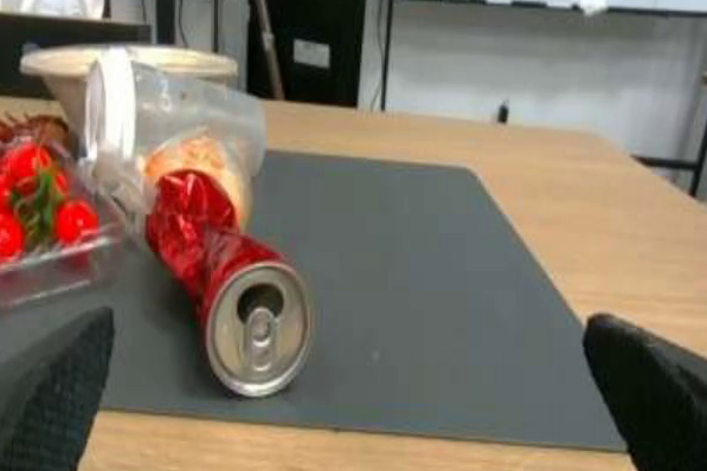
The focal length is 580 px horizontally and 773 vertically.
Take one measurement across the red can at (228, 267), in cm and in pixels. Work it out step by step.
Actual size ≈ 13.3 cm
Edge pixels: (181, 172), (286, 384)
Apparent size = √((286 - 181)² + (384 - 172)²) = 237 px
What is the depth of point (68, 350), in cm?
10.0
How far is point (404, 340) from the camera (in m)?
0.35
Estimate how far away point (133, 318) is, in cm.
33.5
